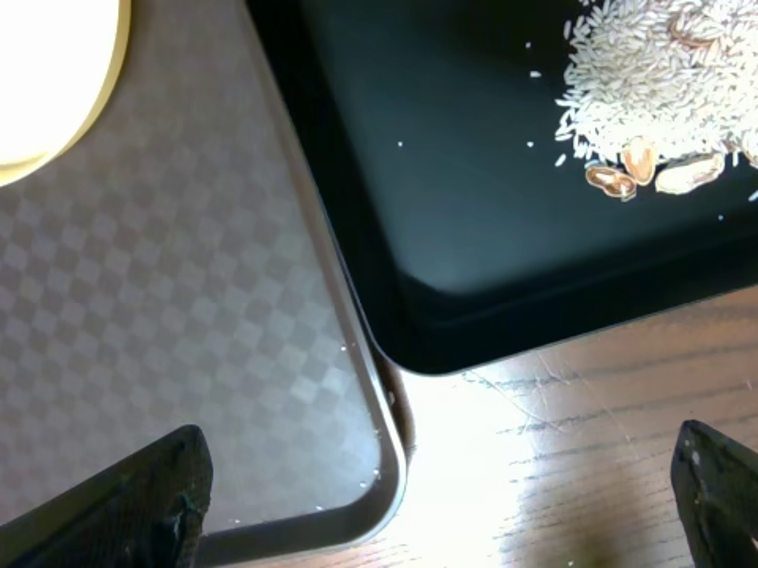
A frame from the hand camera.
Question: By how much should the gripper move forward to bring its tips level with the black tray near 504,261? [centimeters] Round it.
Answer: 14 centimeters

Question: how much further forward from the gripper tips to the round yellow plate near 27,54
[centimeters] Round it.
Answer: 18 centimeters

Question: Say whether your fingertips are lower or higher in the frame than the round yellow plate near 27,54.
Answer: lower

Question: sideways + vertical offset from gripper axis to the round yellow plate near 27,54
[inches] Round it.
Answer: left: 7 inches, up: 3 inches

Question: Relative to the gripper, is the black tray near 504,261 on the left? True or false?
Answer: false

